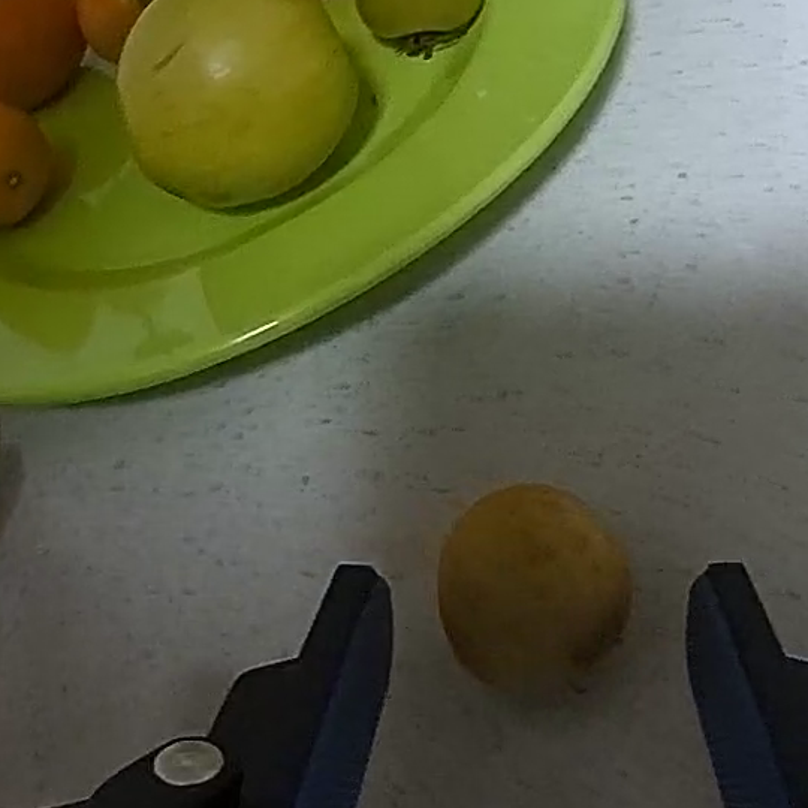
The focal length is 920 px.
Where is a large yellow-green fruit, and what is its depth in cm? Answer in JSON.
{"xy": [238, 83], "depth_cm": 16.0}
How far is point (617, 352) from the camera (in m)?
0.162
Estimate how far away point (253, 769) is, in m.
0.076
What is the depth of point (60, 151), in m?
0.219
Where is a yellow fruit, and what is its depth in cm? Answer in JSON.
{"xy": [537, 582], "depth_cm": 11.6}
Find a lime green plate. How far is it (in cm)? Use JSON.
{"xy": [121, 286], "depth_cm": 17.8}
